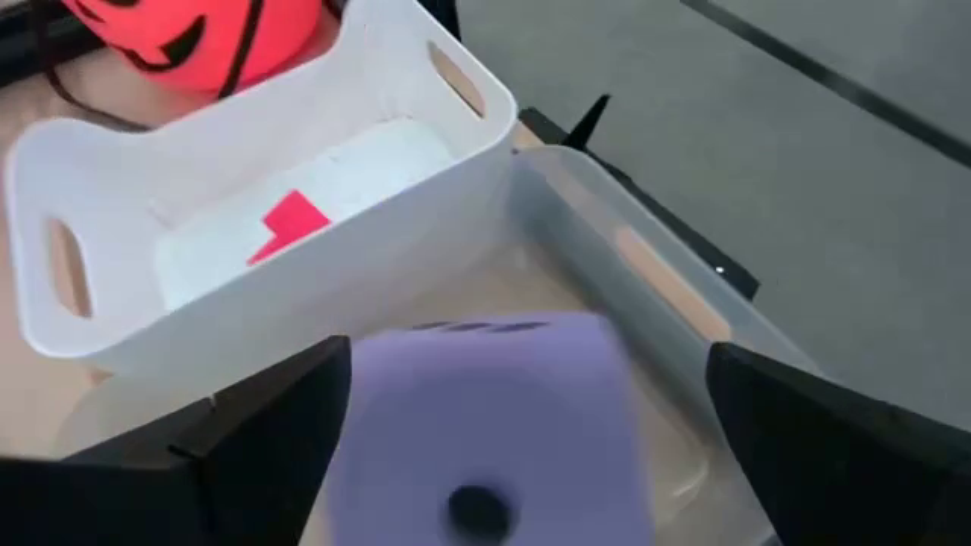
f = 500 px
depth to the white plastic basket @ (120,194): 25 cm
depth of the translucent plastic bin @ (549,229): 23 cm
